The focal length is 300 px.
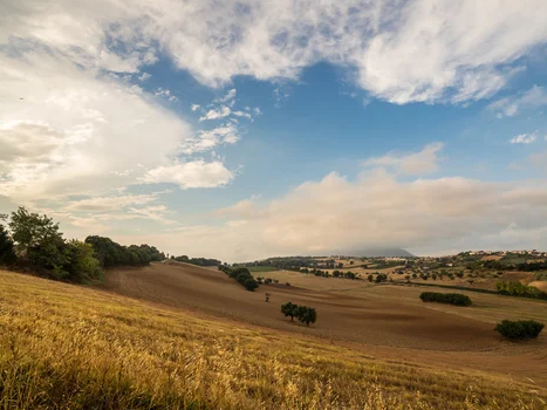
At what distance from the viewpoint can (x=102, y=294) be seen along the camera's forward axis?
117ft

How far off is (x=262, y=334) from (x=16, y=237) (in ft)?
159

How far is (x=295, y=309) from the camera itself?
180 ft

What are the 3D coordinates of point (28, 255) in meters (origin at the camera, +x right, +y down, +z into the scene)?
(-39.57, 8.41, 51.53)

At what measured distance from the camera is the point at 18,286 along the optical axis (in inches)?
866

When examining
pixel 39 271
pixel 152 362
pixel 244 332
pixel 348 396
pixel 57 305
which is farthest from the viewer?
pixel 39 271

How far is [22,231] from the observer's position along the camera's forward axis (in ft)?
167

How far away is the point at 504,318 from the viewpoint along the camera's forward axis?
62.6 m

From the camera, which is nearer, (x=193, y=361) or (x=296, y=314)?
(x=193, y=361)

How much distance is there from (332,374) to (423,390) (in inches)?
149

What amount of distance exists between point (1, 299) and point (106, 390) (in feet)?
47.0

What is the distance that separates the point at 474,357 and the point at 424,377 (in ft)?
95.5

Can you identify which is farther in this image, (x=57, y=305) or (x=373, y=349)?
(x=373, y=349)

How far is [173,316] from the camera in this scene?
24094 millimetres

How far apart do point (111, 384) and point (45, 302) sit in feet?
53.2

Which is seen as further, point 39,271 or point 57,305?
point 39,271

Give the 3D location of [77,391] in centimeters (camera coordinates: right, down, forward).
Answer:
(-228, 221, 368)

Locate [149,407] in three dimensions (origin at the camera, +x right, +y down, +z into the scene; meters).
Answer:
(-1.43, 2.37, 3.60)

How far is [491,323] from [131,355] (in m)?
71.9

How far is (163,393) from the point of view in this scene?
12.7ft

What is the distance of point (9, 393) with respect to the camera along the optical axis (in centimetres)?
316

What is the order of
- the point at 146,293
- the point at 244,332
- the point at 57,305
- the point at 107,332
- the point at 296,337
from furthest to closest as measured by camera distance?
the point at 146,293
the point at 296,337
the point at 244,332
the point at 57,305
the point at 107,332

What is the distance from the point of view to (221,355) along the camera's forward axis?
9.26 meters
